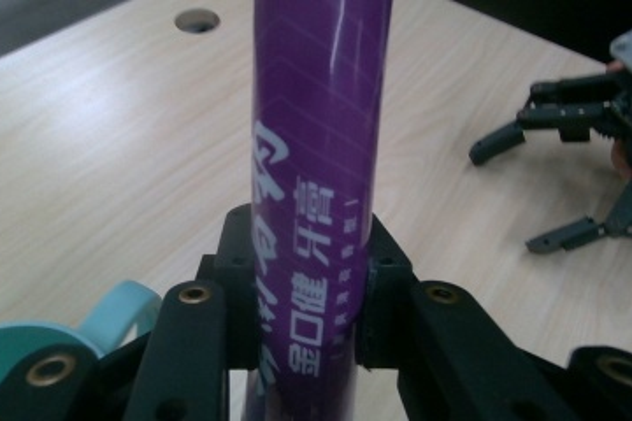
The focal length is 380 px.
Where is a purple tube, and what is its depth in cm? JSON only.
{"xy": [322, 39], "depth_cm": 5.8}
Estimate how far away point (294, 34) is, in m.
0.059
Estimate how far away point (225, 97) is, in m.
0.346
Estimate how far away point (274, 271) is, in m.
0.072
